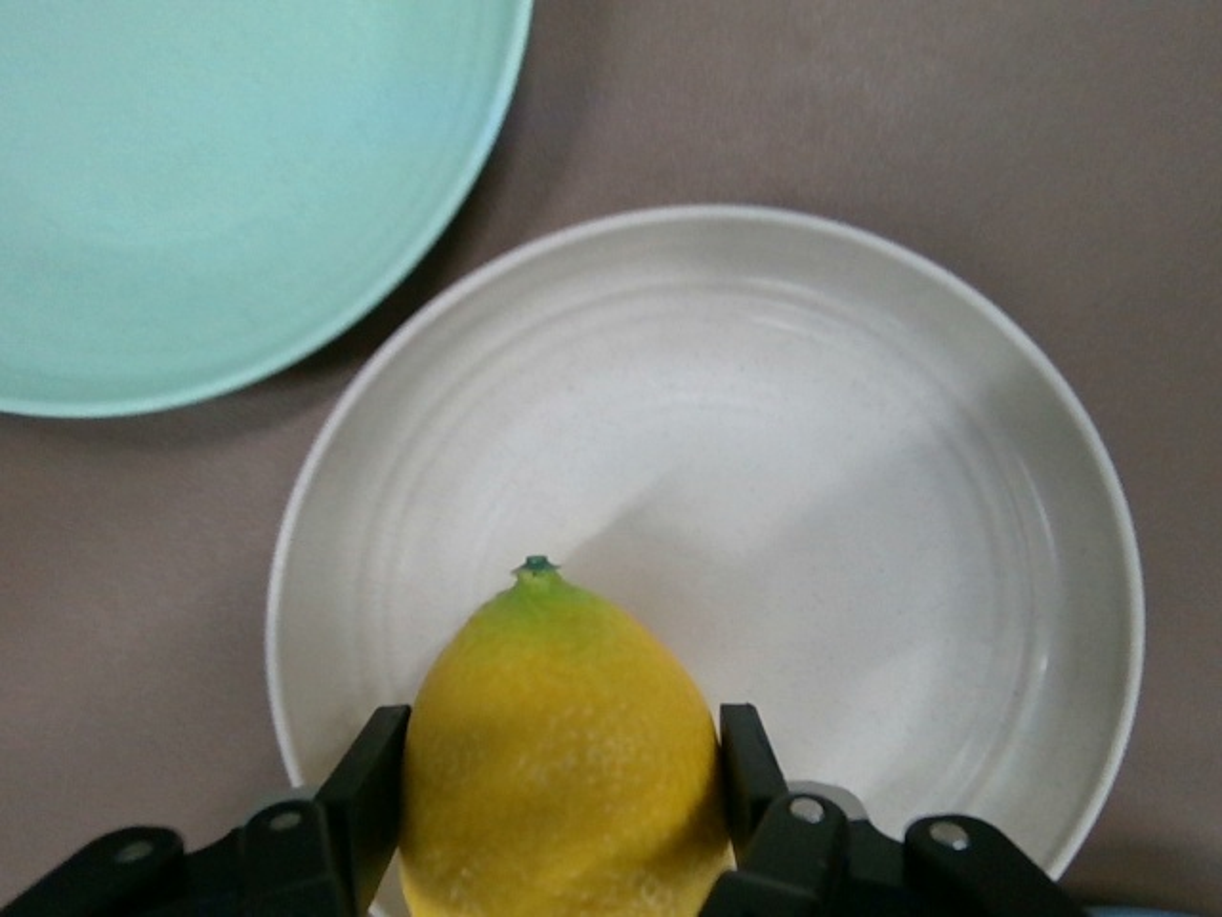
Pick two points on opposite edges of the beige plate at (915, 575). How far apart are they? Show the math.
Physical size ≈ 18.4 cm
Opposite edges: (303, 470), (1141, 571)
Size in pixels = √((1141 - 303)² + (571 - 470)²) = 844 px
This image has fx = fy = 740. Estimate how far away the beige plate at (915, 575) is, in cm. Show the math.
Distance = focal length × physical size / size in pixels = 740 × 18.4 / 844 = 16.1 cm
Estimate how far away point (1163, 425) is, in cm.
17.8
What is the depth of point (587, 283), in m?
0.16
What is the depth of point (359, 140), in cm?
16.5
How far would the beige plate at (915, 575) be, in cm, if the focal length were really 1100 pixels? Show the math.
Distance = focal length × physical size / size in pixels = 1100 × 18.4 / 844 = 24.0 cm
